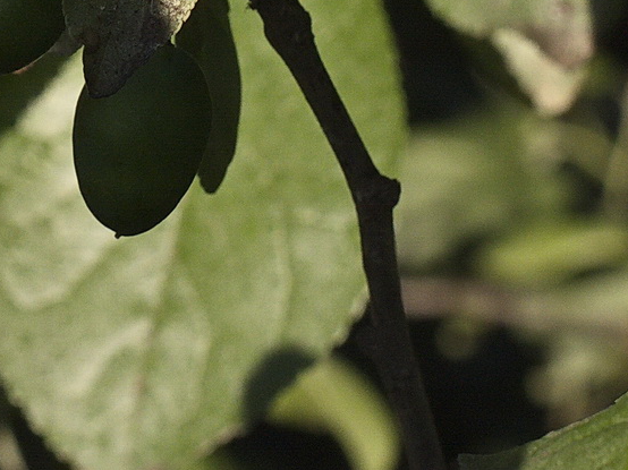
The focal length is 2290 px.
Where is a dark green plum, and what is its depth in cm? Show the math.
Position in the image: (143, 143)
Endpoints: (104, 225), (184, 51)
Size in the image = sqrt((184 - 104)^2 + (225 - 51)^2) = 192 px
Real size: about 2.2 cm
Distance from the camera = focal length * real size / size in the image = 2290 * 2.2 / 192 = 26.2 cm
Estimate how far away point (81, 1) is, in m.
0.258
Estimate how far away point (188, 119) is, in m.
0.261
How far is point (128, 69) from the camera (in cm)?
25.3
